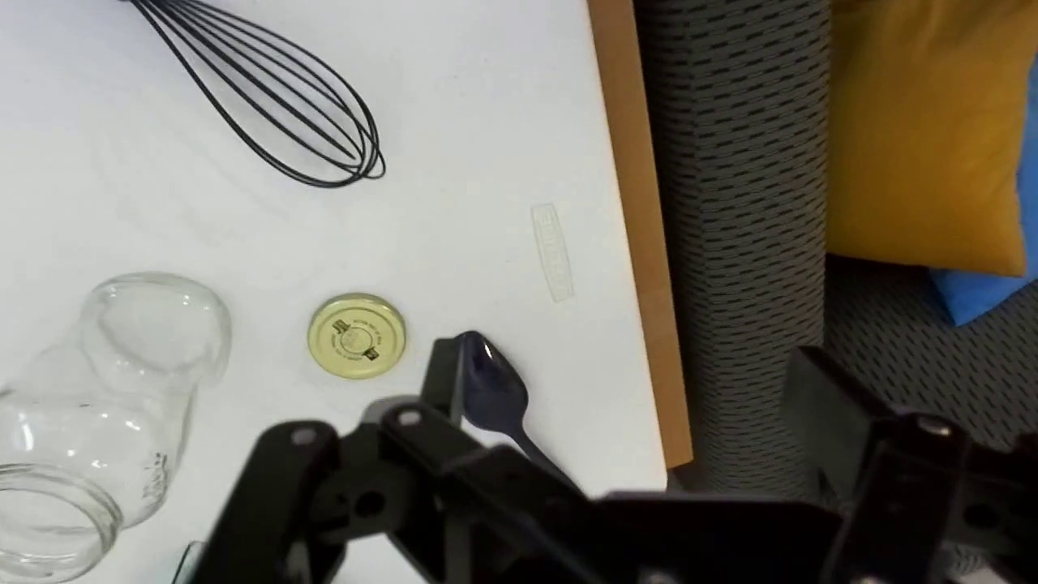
Would the centre of the photo get closer to the gold lid seen at [358, 335] if the gold lid seen at [358, 335] were nudged slightly leftward? No
Which vertical edge of the frame is not the closest one to the gold lid seen at [358, 335], left or right? Right
